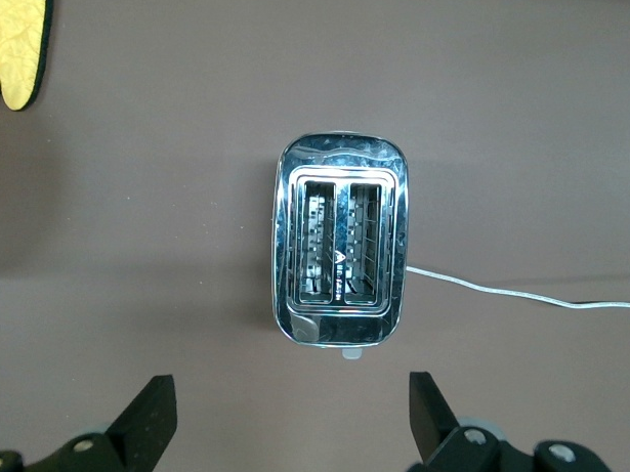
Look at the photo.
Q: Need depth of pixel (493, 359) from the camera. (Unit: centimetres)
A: Roughly 65.1cm
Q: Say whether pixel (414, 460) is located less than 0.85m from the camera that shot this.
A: Yes
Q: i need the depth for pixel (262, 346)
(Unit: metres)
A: Roughly 0.640m
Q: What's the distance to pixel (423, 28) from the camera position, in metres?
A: Roughly 0.613m
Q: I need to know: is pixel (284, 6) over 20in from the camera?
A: Yes
